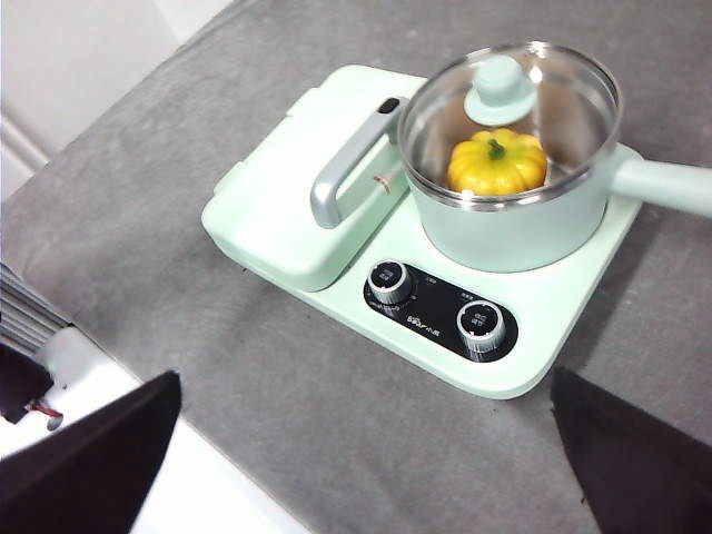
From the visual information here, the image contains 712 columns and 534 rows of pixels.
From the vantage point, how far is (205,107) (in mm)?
764

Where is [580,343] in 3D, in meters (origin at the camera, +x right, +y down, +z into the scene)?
(0.173, 0.063, 0.406)

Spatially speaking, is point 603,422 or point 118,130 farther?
point 118,130

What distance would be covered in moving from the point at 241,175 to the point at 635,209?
0.360 m

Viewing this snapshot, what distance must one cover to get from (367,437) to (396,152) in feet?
0.817

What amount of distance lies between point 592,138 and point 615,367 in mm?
175

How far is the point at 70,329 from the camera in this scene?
588 mm

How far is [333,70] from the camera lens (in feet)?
2.364

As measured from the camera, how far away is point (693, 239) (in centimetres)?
42.7

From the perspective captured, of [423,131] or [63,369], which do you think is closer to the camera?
[423,131]

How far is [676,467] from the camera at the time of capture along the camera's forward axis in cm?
7.8

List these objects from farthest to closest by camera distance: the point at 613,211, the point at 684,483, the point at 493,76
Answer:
the point at 613,211, the point at 493,76, the point at 684,483

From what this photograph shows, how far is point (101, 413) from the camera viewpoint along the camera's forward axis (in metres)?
0.099

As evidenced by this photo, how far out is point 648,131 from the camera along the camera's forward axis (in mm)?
502

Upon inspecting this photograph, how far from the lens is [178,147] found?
72.5 cm

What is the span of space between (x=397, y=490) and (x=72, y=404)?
358mm

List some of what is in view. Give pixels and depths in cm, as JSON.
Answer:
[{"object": "lid", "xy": [505, 95], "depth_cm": 34.1}, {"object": "small steamer", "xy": [522, 224], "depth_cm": 34.9}, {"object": "pumpkin", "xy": [498, 162], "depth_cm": 40.1}]

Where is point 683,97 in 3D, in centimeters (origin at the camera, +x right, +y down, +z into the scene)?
(32.5, -17.2, 51.3)
